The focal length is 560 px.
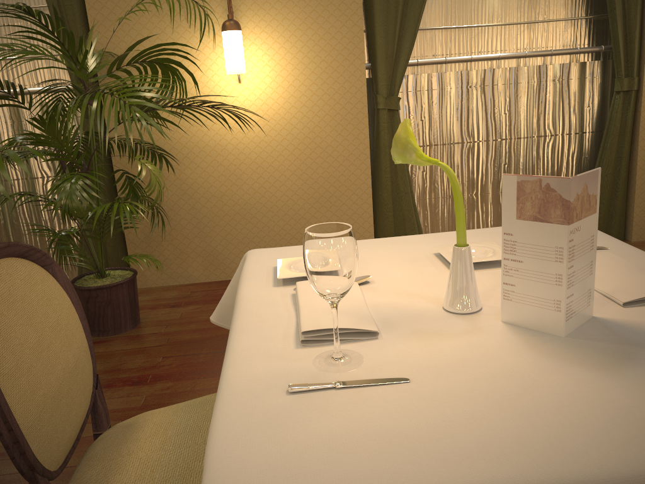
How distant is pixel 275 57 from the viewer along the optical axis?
3.46 meters

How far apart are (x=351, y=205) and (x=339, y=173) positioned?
228mm

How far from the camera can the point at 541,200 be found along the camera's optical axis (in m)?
0.92

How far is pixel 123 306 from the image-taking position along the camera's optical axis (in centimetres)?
301

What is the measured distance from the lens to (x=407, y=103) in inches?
149

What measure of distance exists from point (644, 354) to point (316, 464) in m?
0.56

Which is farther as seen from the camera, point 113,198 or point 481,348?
point 113,198

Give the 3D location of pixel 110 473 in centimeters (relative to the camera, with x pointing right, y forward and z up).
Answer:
(-42, 111, -46)

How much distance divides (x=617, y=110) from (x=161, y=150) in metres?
2.99

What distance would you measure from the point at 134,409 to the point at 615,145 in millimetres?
3428

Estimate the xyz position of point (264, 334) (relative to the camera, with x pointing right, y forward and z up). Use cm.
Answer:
(-11, 105, -17)

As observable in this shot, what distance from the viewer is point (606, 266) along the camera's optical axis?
122cm

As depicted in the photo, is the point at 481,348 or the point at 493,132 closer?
the point at 481,348

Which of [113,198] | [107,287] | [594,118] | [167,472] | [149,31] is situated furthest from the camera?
[594,118]

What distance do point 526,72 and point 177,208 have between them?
2519 mm

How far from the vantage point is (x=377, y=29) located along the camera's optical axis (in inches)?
138

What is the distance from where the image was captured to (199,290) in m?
3.64

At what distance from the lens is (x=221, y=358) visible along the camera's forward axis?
2661 millimetres

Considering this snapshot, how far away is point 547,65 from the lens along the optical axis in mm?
3792

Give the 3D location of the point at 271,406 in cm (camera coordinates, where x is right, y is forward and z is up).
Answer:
(-7, 81, -24)

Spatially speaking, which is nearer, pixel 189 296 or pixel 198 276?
pixel 189 296

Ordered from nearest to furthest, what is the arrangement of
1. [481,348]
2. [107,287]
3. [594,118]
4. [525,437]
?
[525,437] → [481,348] → [107,287] → [594,118]

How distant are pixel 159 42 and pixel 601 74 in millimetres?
2937
